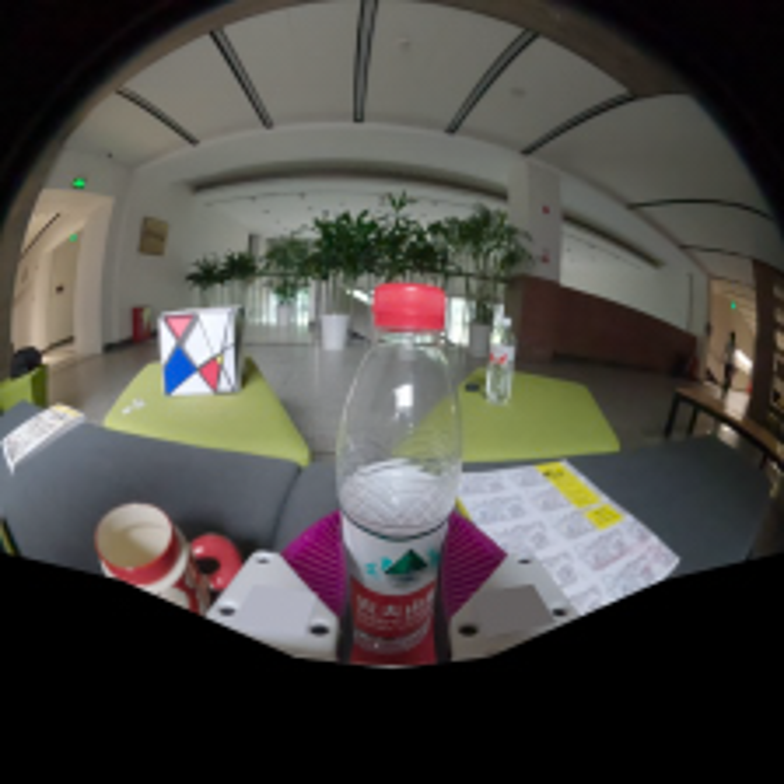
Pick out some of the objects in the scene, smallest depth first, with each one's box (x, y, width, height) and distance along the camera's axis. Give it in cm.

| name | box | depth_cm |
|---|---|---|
| printed paper sheet | [458, 462, 221, 154] | 26.0 |
| geometric patterned box | [158, 308, 87, 88] | 64.2 |
| green potted plant | [304, 210, 74, 140] | 310.5 |
| green potted plant | [441, 203, 91, 154] | 323.0 |
| green potted plant | [378, 192, 70, 95] | 333.5 |
| green potted plant | [420, 220, 46, 112] | 347.0 |
| red fire extinguisher box | [133, 304, 21, 39] | 360.0 |
| green potted plant | [186, 256, 38, 52] | 503.5 |
| green potted plant | [220, 252, 39, 56] | 516.6 |

